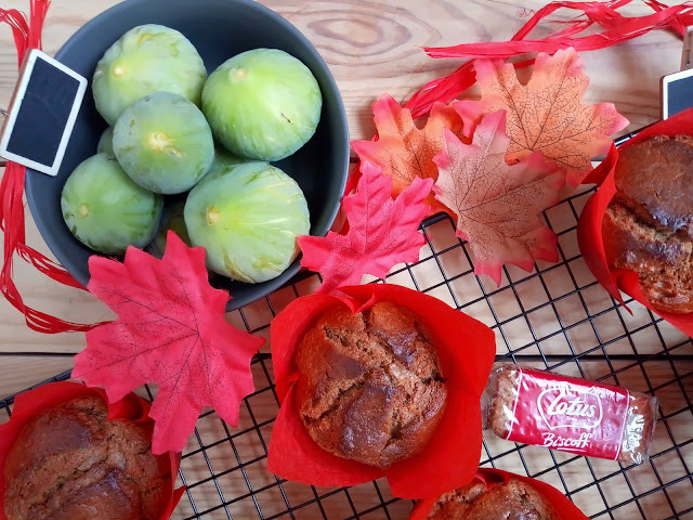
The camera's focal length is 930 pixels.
How wide should I open the fingers to get around the muffin on cooling rack at (378, 390), in m? Digits only. Answer: 0.084
How wide should I open the fingers to get around the wrapped biscuit at (570, 414), in m? Digits only. Answer: 0.030
How wide should I open the fingers to get around the baked muffin at (369, 384), in m? Digits only. Answer: 0.066
How wide should I open the fingers to get around the green fruit at (247, 220), in m? Digits only. Answer: 0.045
What is the real-world size of the wrapped biscuit at (570, 414) at its longest, in m? Digits only. Answer: 0.074
Checking: how far is the muffin on cooling rack at (378, 390) from the green fruit at (247, 220), in m? Digits only. Answer: 0.088
